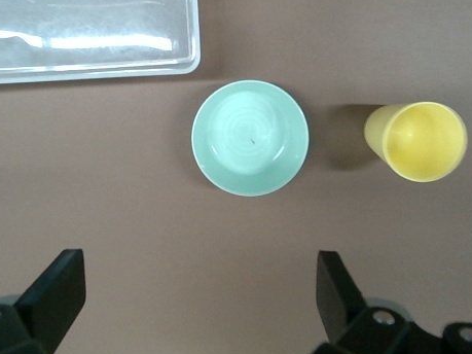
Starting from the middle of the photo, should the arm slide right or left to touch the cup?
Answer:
Right
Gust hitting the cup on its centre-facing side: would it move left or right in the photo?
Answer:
Right
